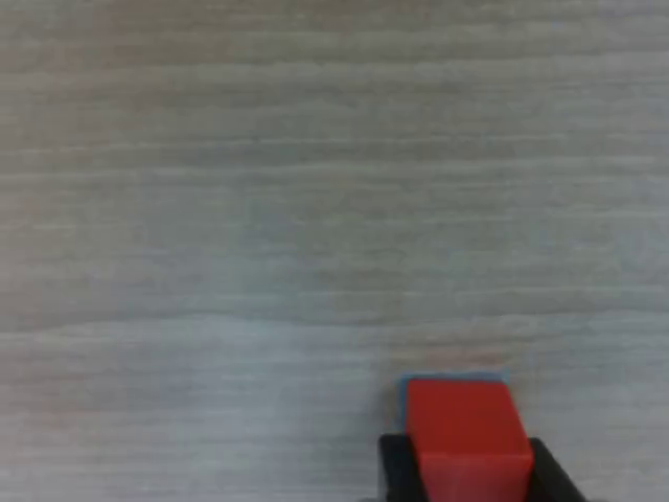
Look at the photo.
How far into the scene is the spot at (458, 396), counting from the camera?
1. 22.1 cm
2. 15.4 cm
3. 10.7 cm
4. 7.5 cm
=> 2. 15.4 cm
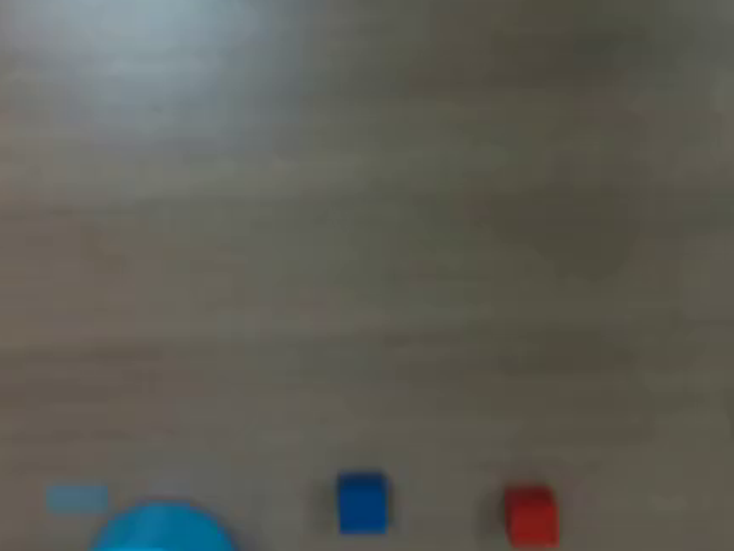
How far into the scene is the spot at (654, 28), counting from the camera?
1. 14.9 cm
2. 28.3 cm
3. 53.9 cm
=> 3. 53.9 cm
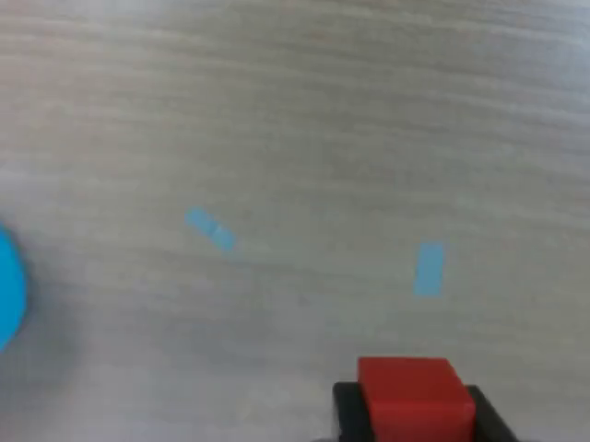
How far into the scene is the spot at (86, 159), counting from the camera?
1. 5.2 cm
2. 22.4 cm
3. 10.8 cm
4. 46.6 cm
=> 2. 22.4 cm
